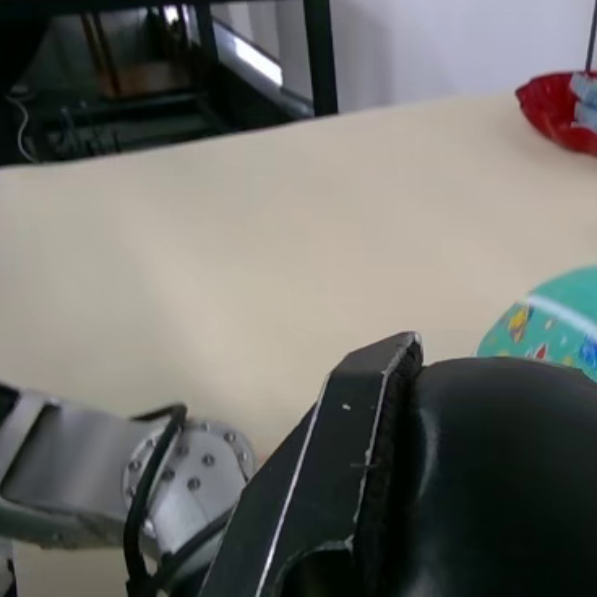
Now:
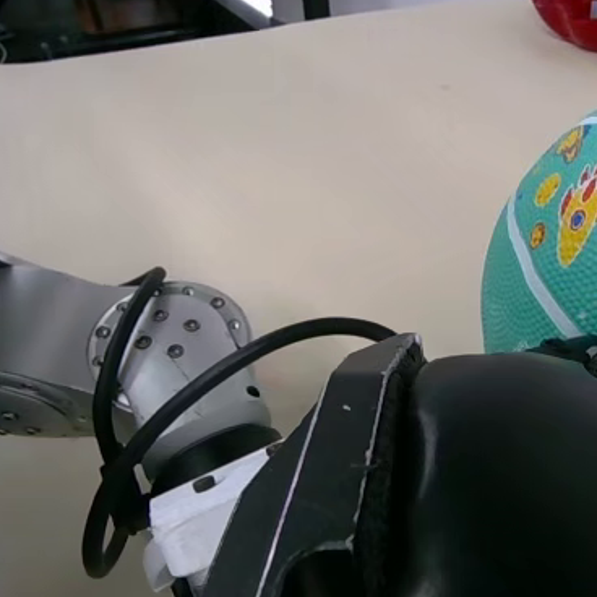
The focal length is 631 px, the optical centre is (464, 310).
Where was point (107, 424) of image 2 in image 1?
[135, 548]
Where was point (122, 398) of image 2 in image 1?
[148, 523]
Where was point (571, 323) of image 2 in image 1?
hidden
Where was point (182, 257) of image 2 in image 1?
[195, 364]
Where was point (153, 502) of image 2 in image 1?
out of view
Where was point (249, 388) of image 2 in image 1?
hidden
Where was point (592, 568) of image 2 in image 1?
on the gripper
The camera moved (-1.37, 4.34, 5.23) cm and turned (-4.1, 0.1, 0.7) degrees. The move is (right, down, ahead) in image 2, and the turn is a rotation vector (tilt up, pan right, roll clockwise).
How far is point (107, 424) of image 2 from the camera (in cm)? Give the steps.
In image 1: (135, 548)
Lens distortion: small
With the camera's turn undone = (135, 548) rotated by (4.1, -0.1, -0.7) degrees = (144, 502)
Disparity in y = 502 − 424 = 78 px
Pixels from centre = 502 − 310 = 192 px
Depth = (focal length × move down − pixels from centre × move ahead) ÷ disparity = (631 × 4.34 − 192 × 5.23) ÷ 78 = (2738.54 − 1004.16) ÷ 78 = 1734.38 ÷ 78 = 22.2 cm
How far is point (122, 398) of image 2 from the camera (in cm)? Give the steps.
In image 1: (148, 523)
Lens distortion: small
With the camera's turn undone = (148, 523) rotated by (4.1, -0.1, -0.7) degrees = (156, 478)
Disparity in y = 478 − 398 = 80 px
Pixels from centre = 478 − 310 = 168 px
Depth = (focal length × move down − pixels from centre × move ahead) ÷ disparity = (631 × 4.34 − 168 × 5.23) ÷ 80 = (2738.54 − 878.64) ÷ 80 = 1859.9 ÷ 80 = 23.2 cm
